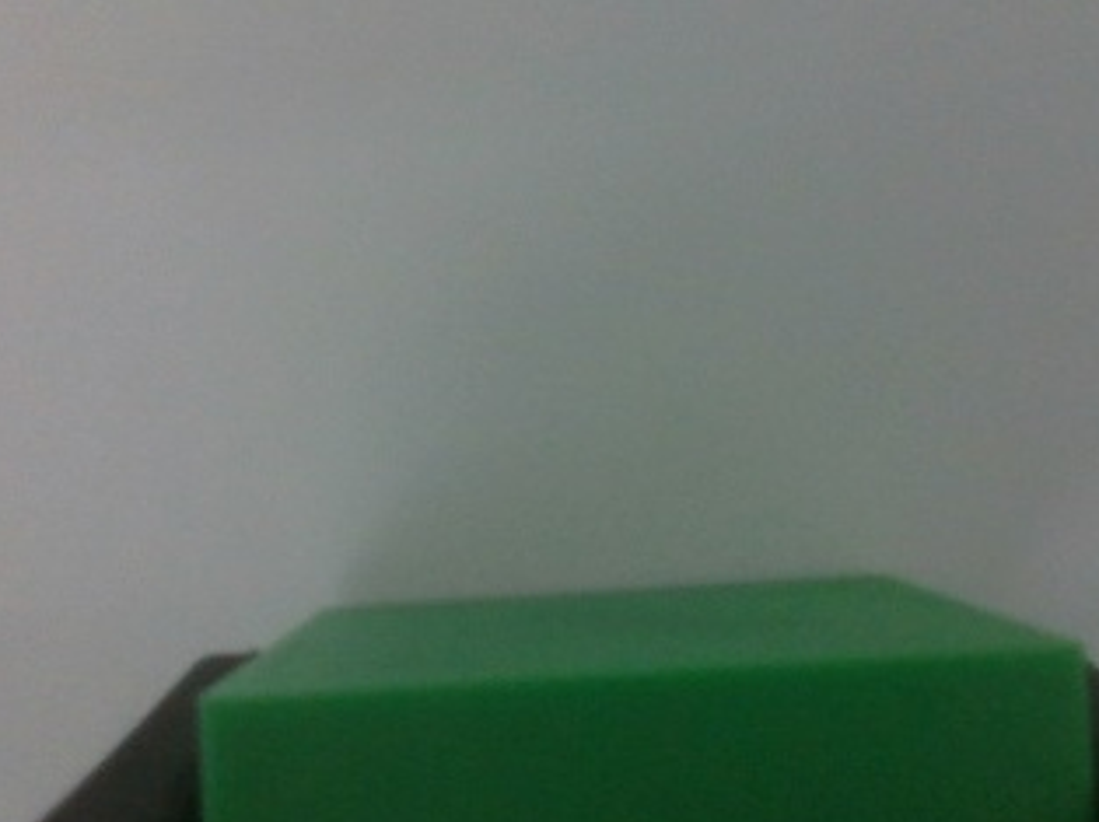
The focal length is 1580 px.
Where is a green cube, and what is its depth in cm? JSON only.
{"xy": [677, 795], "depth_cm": 9.7}
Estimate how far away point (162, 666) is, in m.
0.149
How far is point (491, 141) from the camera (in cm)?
15.4
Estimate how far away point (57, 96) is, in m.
0.152
